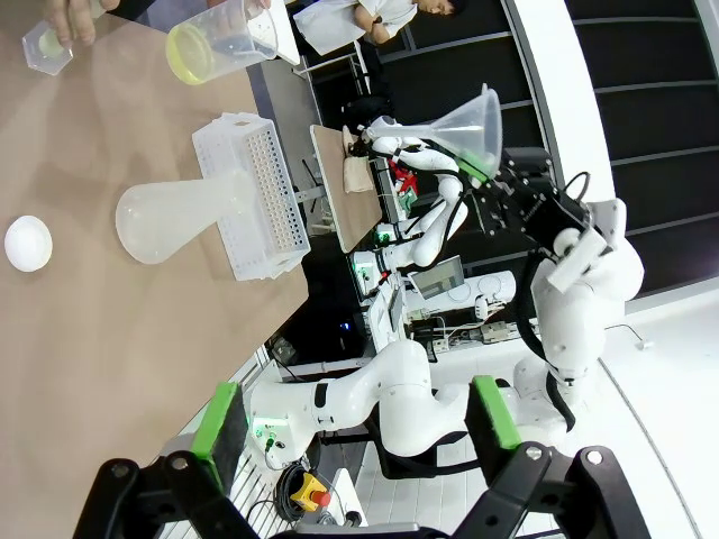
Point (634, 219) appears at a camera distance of 13.3 feet.
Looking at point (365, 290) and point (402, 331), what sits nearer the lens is point (365, 290).
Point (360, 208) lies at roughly 7.4 feet from the camera.
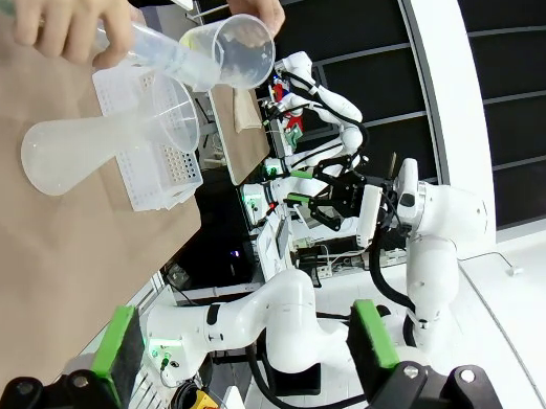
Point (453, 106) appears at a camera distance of 13.9 feet.
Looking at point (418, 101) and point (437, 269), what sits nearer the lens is point (437, 269).
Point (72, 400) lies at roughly 0.3 feet from the camera.
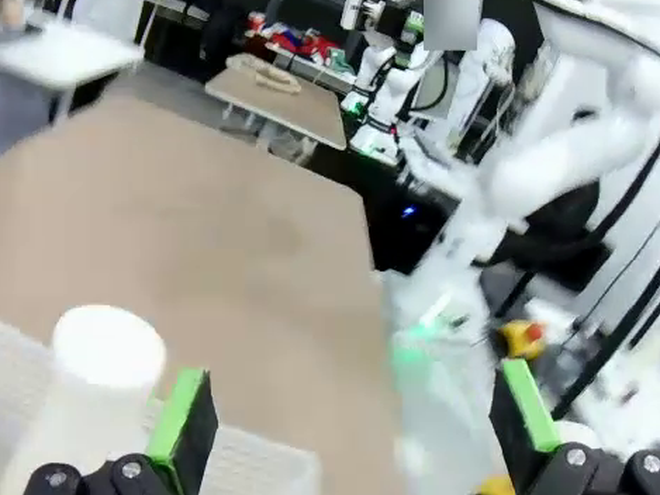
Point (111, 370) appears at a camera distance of 0.6 feet.
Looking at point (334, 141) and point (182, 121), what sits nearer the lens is point (182, 121).
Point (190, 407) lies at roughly 0.4 feet from the camera.
